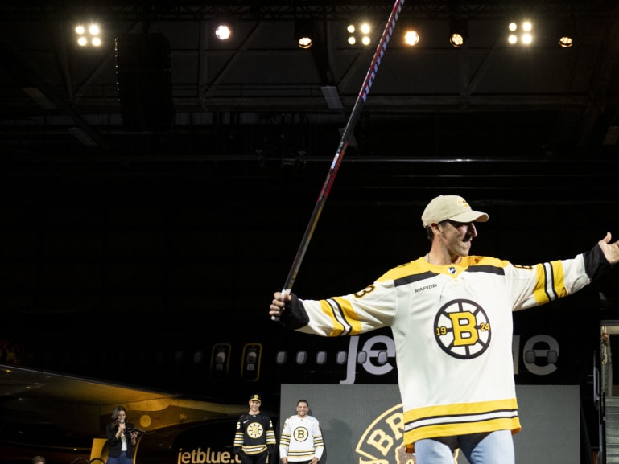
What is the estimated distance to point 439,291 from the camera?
3995 millimetres

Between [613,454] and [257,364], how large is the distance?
21.3 ft

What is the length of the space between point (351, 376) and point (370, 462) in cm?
261

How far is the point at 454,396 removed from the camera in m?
3.88

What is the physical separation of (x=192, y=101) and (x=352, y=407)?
487 centimetres

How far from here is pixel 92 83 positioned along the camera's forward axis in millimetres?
16157

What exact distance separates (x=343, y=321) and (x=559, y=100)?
11.8 meters

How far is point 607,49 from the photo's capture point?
1357 cm

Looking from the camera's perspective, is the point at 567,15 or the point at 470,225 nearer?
the point at 470,225

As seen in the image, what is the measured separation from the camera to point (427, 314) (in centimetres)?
399

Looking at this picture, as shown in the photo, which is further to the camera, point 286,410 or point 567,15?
point 286,410

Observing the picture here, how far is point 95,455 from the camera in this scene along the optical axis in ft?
52.9

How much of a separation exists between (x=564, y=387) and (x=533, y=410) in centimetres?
56

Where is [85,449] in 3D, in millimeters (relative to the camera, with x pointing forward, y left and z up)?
(21308, 4184, -4125)

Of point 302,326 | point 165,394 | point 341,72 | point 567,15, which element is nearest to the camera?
point 302,326

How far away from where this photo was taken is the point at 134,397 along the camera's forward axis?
759 inches

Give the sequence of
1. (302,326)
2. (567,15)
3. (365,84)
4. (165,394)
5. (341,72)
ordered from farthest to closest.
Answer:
1. (165,394)
2. (341,72)
3. (567,15)
4. (365,84)
5. (302,326)

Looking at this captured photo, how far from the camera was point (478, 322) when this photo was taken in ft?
13.0

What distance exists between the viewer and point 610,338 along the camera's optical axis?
16.8m

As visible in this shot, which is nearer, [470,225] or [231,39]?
[470,225]

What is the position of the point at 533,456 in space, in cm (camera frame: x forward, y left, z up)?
(1533, -318, -321)

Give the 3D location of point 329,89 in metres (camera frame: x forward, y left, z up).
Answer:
(15.13, -0.28, 1.95)

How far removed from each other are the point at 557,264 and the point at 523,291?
0.87ft
